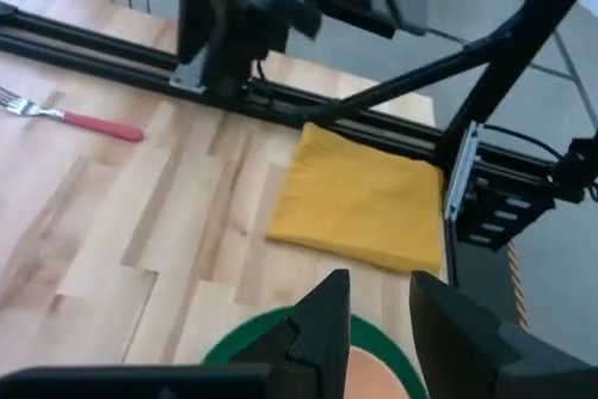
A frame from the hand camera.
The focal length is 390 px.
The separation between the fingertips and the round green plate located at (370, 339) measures 37 centimeters.
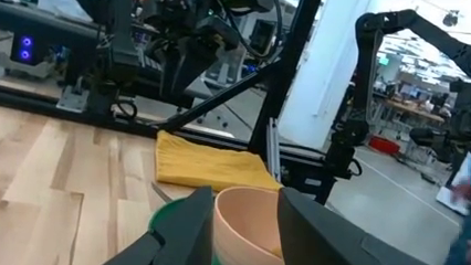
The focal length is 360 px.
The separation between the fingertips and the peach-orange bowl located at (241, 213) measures 32 centimeters.
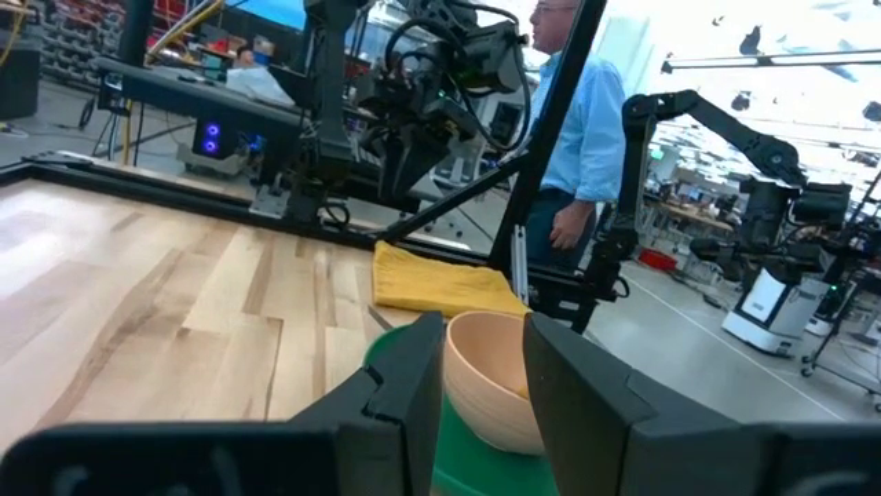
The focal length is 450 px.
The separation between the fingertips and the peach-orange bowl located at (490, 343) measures 32 centimeters.
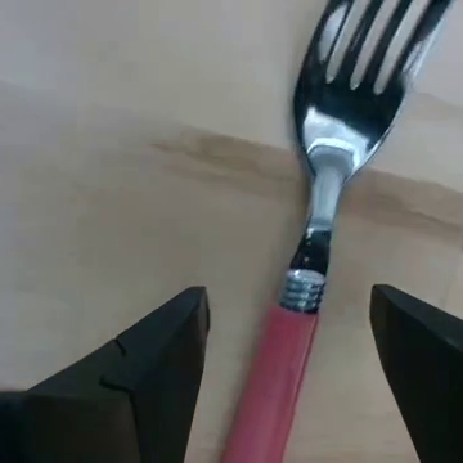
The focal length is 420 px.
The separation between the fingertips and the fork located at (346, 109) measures 5 centimeters.
